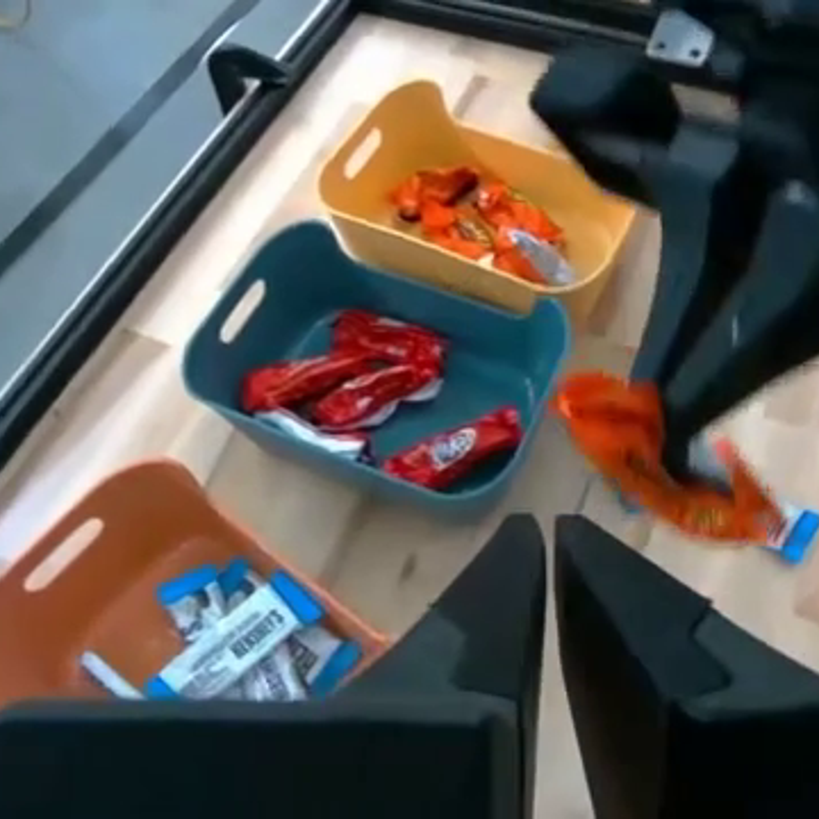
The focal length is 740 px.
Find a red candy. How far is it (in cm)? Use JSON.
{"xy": [362, 406], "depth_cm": 47.0}
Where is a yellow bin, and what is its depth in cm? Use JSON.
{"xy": [408, 139], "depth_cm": 54.9}
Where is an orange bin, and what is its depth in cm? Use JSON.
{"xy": [69, 606], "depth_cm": 40.1}
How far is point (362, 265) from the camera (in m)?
0.488
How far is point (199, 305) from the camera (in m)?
0.538
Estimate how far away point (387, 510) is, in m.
0.456
